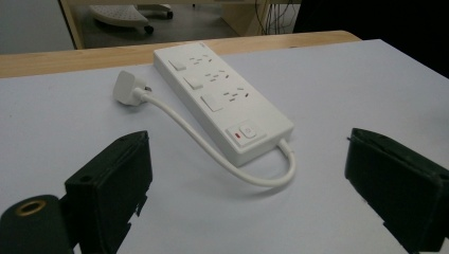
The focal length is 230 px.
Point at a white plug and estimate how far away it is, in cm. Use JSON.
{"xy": [128, 82], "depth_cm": 26.4}
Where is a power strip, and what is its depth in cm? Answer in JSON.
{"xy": [244, 123], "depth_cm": 25.8}
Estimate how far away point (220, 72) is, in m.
0.32
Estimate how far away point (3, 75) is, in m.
0.32
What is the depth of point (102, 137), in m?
0.25
